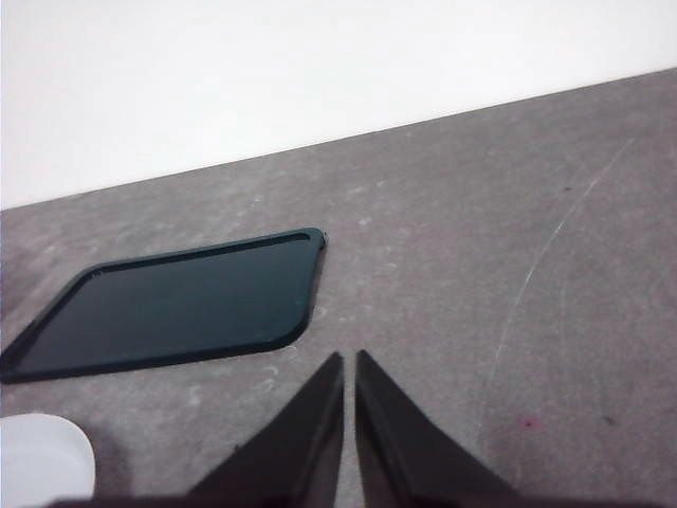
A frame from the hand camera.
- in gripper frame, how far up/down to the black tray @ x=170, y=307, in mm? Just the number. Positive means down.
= 121
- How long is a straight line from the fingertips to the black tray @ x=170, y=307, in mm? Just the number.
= 326
